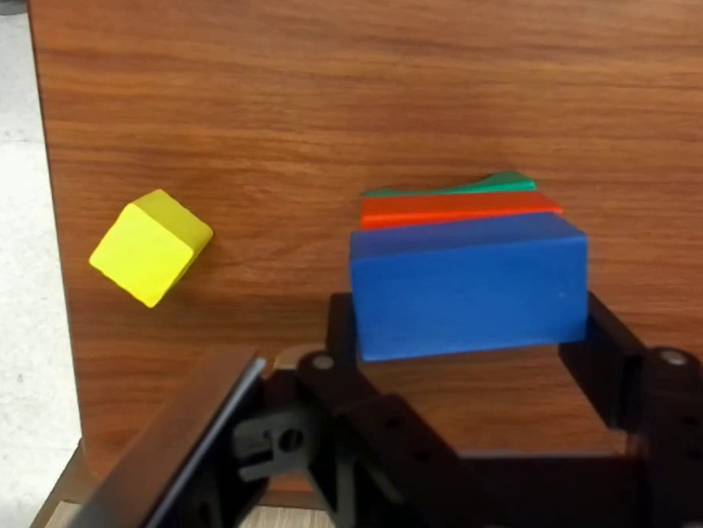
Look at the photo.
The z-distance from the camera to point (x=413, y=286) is 15 cm.
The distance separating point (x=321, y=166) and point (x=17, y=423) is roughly 126 cm.
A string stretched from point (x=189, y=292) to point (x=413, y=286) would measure 14 cm.
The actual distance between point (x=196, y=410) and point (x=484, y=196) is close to 13 cm.
